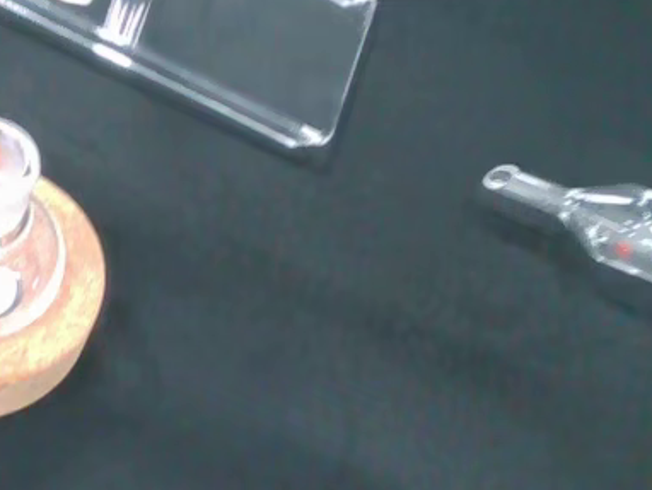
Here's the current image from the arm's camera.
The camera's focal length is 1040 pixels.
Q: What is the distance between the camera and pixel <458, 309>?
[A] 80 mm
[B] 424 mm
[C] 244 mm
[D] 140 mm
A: B
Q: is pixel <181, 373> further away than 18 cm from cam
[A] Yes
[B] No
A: A
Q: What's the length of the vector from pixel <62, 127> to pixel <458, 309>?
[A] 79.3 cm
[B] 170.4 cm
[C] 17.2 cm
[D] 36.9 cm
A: C
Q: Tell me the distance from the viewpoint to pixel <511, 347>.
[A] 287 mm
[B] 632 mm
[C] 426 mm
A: C
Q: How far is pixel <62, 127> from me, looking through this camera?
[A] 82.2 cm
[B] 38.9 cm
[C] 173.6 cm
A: B
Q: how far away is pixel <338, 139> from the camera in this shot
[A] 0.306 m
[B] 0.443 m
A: B
